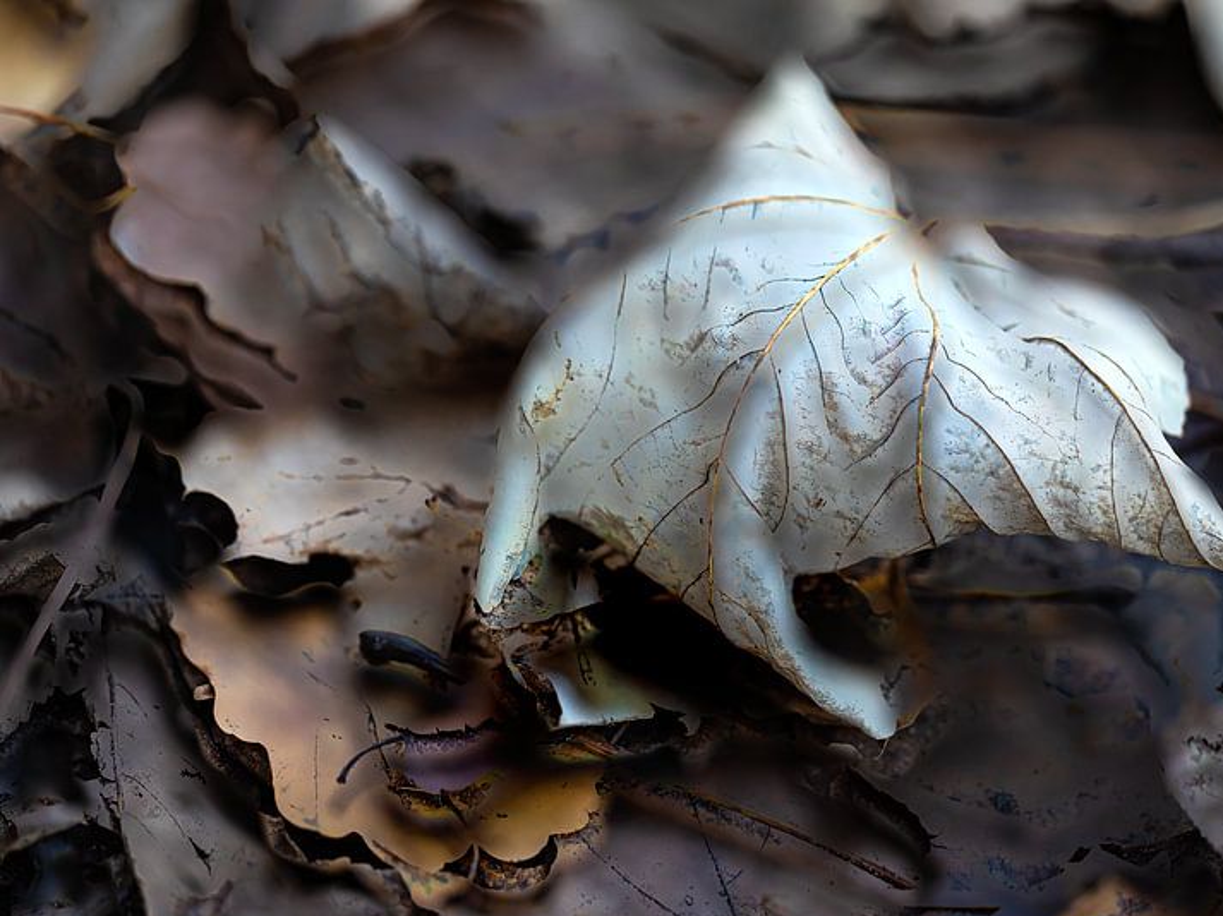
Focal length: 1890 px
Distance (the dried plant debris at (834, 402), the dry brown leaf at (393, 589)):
5.5 centimeters.
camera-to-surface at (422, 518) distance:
20.5 centimeters.
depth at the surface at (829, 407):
17.8 centimeters.
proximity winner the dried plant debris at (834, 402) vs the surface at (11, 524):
The dried plant debris at (834, 402).
